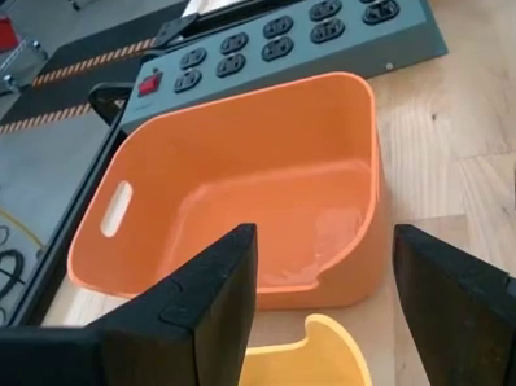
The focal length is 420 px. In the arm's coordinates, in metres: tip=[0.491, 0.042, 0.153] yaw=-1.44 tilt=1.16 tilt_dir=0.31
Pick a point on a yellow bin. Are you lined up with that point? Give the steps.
Yellow bin: at (313, 367)
Where the gripper would land if lowered vertically: below the image
Gap right in the image ≈ -0.051 m
Gap up in the image ≈ 0.014 m
Image right, in the arm's axes = (cos(yaw), sin(yaw)) = (cos(-1.44), sin(-1.44)) = (0.130, -0.991)
Image up, in the arm's axes = (-sin(yaw), cos(yaw)) = (0.991, 0.130)
Move = gap right × image right + gap up × image up = -0.051 × (0.130, -0.991) + 0.014 × (0.991, 0.130) = (0.007, 0.052) m
New position = tip + move = (0.491, 0.042) + (0.007, 0.052) = (0.498, 0.094) m
Distance to move = √(0.007² + 0.052²) = 0.052 m
Lined up (within 0.02 m)? 0.052 ≥ 0.02, so no
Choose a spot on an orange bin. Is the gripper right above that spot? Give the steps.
Orange bin: at (261, 157)
Where the gripper would land if lowered vertically: below the image
Gap right in the image ≈ -0.092 m
Gap up in the image ≈ 0.186 m
Image right, in the arm's axes = (cos(yaw), sin(yaw)) = (cos(-1.44), sin(-1.44)) = (0.130, -0.991)
Image up, in the arm's axes = (-sin(yaw), cos(yaw)) = (0.991, 0.130)
Move = gap right × image right + gap up × image up = -0.092 × (0.130, -0.991) + 0.186 × (0.991, 0.130) = (0.172, 0.115) m
New position = tip + move = (0.491, 0.042) + (0.172, 0.115) = (0.663, 0.157) m
Distance to move = √(0.172² + 0.115²) = 0.207 m
Lined up (within 0.02 m)? 0.207 ≥ 0.02, so no
